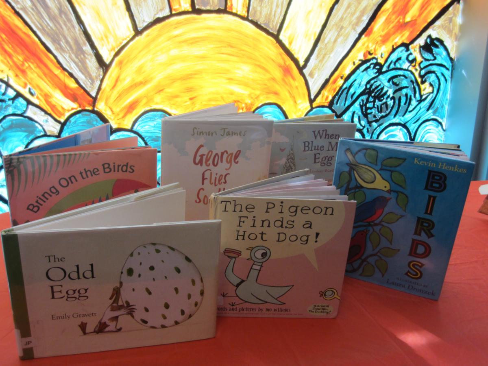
How long is the the odd egg book @ (113, 275) physically?
27.8 cm
Quick question, how long is the birds book @ (402, 210)?
24.3 cm
Which is nearer to us in this shot, the birds book @ (402, 210) or the the odd egg book @ (113, 275)?
the the odd egg book
